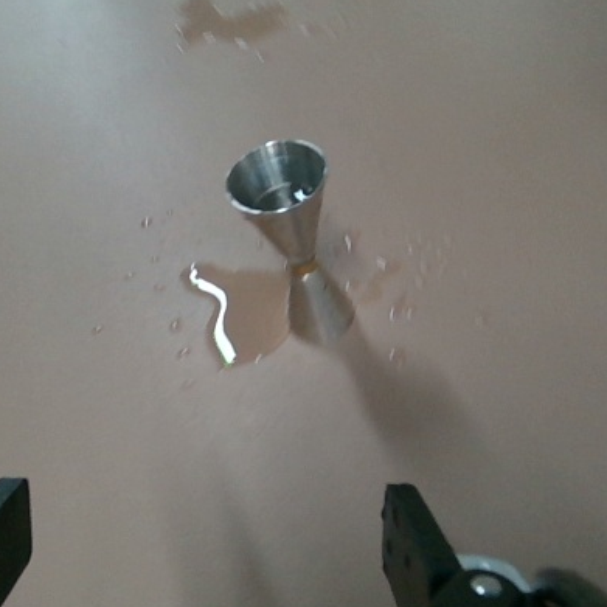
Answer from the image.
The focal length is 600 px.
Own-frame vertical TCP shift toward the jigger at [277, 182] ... Up.
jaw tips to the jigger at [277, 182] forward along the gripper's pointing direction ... 145 millimeters.
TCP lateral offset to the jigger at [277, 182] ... 26 millimeters right.
